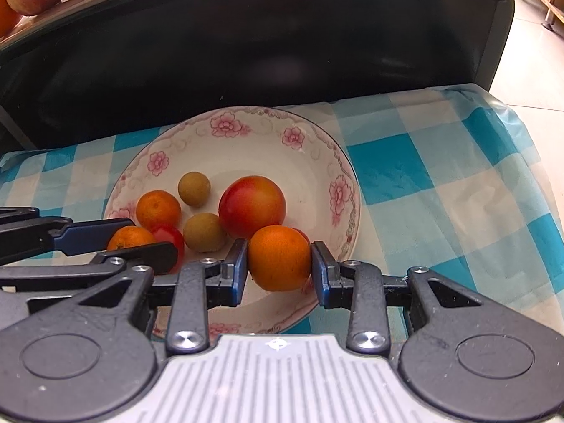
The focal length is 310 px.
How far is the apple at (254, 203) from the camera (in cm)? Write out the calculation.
Real size ≈ 4.2 cm
Edge pixels: (219, 219), (282, 192)
Size in the image = √((282 − 219)² + (219 − 192)²) = 69 px
Distance from the camera = focal length × real size ÷ size in the image = 310 × 4.2 ÷ 69 = 18.9 cm
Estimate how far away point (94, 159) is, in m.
0.291
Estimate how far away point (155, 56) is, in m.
0.247
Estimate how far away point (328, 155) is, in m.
0.213
